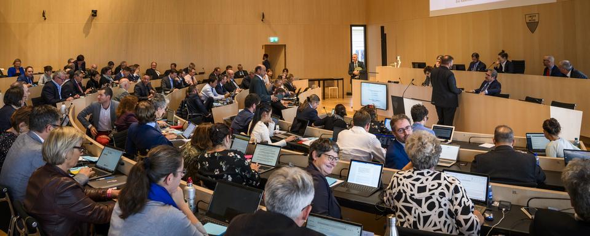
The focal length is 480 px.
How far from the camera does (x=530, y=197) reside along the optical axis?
11.2ft

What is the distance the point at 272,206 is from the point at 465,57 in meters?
13.0

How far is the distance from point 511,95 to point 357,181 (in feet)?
23.1

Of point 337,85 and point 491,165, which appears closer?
point 491,165

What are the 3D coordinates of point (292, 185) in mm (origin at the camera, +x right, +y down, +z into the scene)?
(-12, 305, 2172)

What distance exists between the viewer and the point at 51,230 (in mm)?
3027

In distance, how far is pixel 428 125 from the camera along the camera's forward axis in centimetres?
1024

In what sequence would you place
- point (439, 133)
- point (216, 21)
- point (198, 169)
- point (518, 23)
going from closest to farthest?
point (198, 169) → point (439, 133) → point (518, 23) → point (216, 21)

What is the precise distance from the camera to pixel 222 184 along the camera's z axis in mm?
3219

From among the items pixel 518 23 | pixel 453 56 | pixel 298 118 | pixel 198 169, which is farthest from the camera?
pixel 453 56

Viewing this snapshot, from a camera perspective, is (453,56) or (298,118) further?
(453,56)

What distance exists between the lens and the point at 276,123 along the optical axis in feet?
24.2

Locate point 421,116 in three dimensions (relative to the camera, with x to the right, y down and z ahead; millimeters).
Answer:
(1431, -17, 5477)

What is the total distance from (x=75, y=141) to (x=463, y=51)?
499 inches

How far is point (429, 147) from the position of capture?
9.72 ft

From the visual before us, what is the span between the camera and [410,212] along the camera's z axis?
9.35ft

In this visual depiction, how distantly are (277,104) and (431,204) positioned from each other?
7688 mm

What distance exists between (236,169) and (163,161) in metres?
1.18

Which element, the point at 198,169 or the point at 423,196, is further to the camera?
the point at 198,169

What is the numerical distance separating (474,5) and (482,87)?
4.39 metres

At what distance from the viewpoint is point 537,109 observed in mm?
7430

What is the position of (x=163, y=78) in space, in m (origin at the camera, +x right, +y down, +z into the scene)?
(-3.49, -1.05, 12.84)

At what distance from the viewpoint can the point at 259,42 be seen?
1780cm
